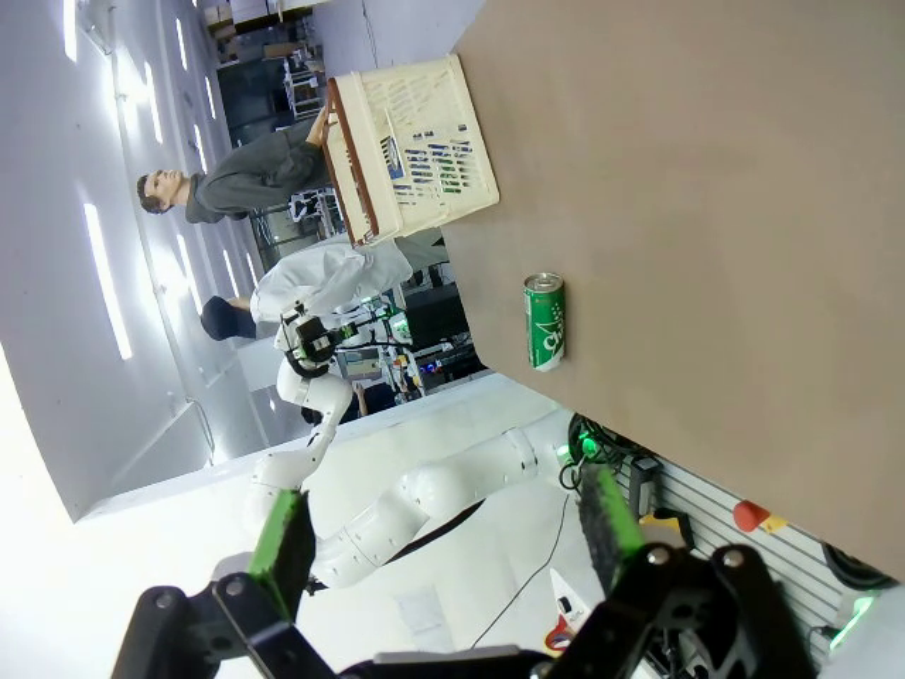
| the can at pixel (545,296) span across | 2.0 inches |
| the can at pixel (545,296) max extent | 5.4 inches |
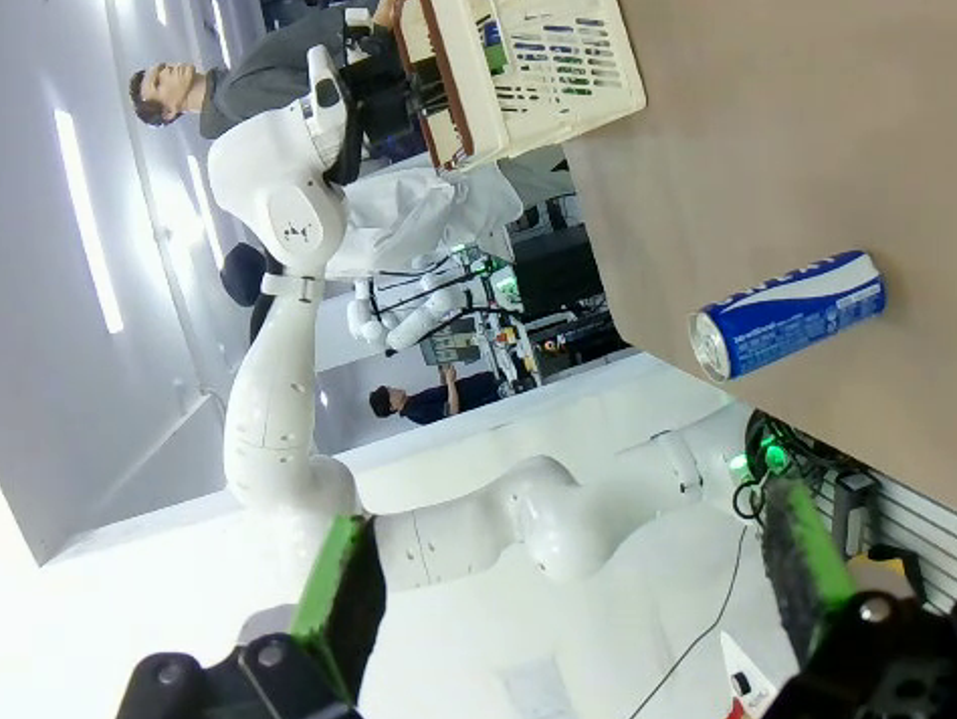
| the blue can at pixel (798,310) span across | 2.0 inches |
